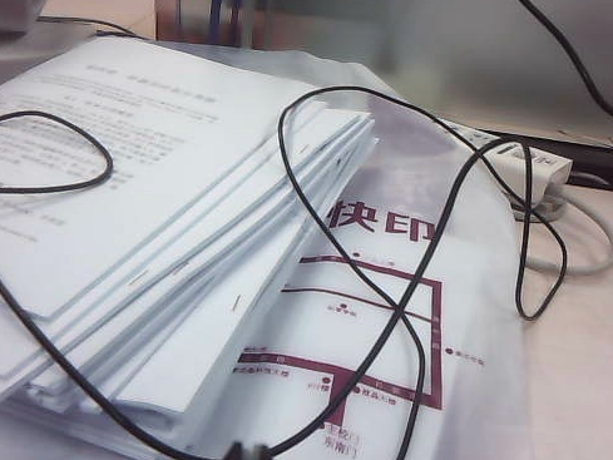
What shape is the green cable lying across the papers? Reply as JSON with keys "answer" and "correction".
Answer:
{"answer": "loose, curving loops", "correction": "the cable is black, not green"}
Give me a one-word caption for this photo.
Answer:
Paperwork
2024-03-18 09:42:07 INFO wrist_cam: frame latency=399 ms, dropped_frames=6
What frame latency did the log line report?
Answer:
The log reported a frame latency of 399 ms.
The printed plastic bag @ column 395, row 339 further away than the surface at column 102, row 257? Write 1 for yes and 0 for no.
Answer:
1
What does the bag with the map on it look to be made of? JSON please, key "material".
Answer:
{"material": "plastic"}
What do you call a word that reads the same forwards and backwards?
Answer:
It's called a palindrome.
